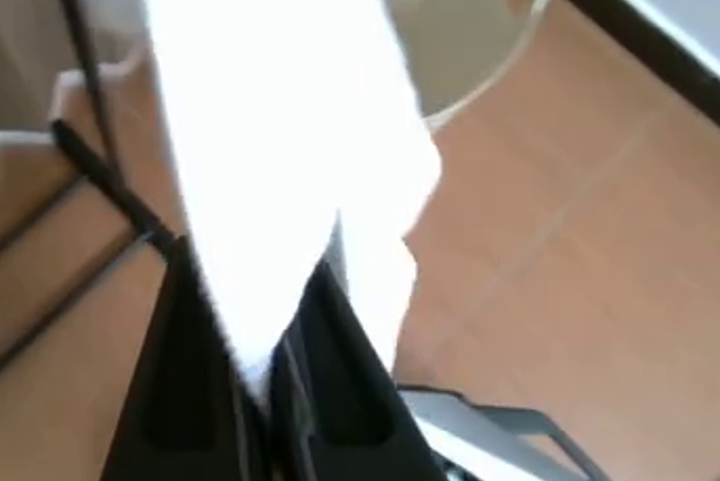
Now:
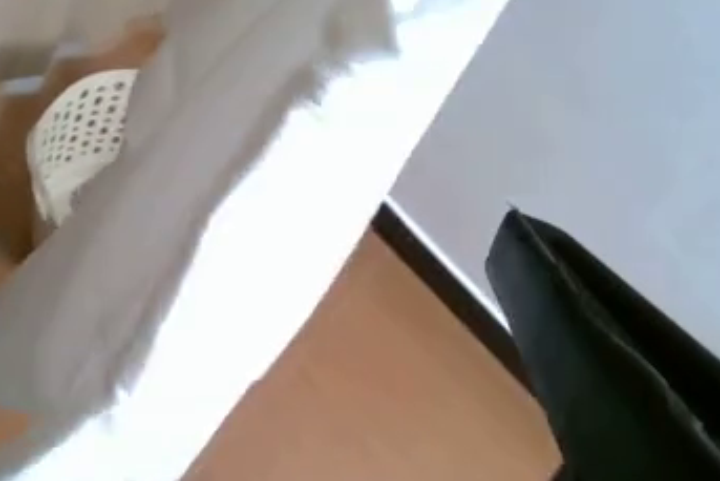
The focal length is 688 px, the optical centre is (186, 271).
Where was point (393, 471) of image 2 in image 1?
[674, 349]
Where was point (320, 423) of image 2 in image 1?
[580, 294]
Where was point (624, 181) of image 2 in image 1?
out of view
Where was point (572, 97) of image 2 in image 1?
out of view
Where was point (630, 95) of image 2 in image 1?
out of view
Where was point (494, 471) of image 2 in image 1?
out of view
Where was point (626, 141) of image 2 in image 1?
out of view
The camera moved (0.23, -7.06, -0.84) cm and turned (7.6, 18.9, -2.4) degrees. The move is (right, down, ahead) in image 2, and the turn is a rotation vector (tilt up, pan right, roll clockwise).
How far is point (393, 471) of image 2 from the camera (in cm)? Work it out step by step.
Same point in image 1: (674, 349)
Lens distortion: too large to triangulate
Depth by eye ≈ 143.0 cm
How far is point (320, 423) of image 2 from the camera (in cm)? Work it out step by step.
Same point in image 1: (580, 294)
Lens distortion: small
With the camera's turn undone = (580, 294) rotated by (-7.6, -18.9, 2.4) degrees = (319, 389)
Disparity in y = 389 − 423 = -34 px
Pixels from centre = 389 − 271 = 118 px
Depth = (focal length × move down − pixels from centre × move ahead) ÷ disparity = (688 × (-7.06) − 118 × (-0.84)) ÷ (-34) = (-4857.28 − (-99.12)) ÷ (-34) = -4758.16 ÷ (-34) = 139.9 cm
